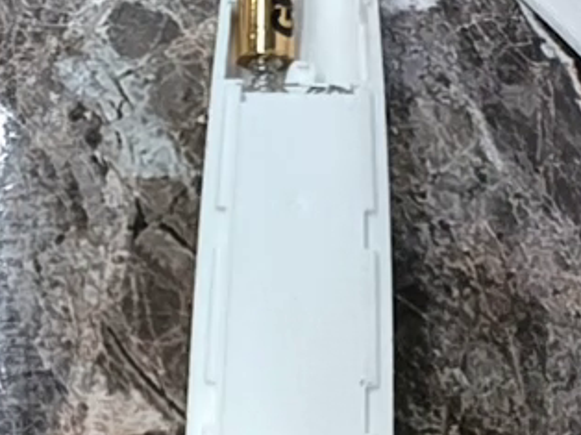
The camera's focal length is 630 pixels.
Tell me how far into the scene pixel [239, 99] sits, measured from the camera. [inches] Leave out the unit. 4.0
At what distance from the camera does pixel [467, 256] appear, in inches? Leave out the unit. 4.9
What's the distance to pixel [152, 419] from the camera position, in inches? Leave out the unit. 4.2
Now determine: pixel [332, 413] or pixel [500, 358], which is farther from the camera? pixel [500, 358]
How far from pixel [467, 256] is pixel [239, 99], in inches? Leave out the unit. 2.2
What's the 3D distance pixel [500, 358] to pixel [332, 413], in inches? Leave out the unit. 1.9
